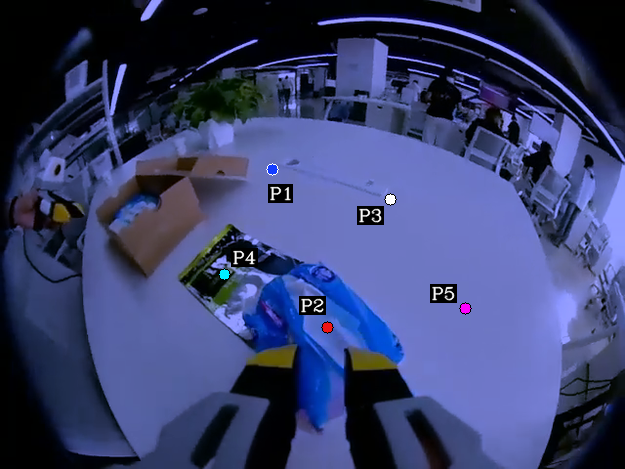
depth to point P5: 21.0 centimeters.
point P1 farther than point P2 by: 34.6 centimeters.
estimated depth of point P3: 37.6 centimeters.
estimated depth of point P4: 24.4 centimeters.
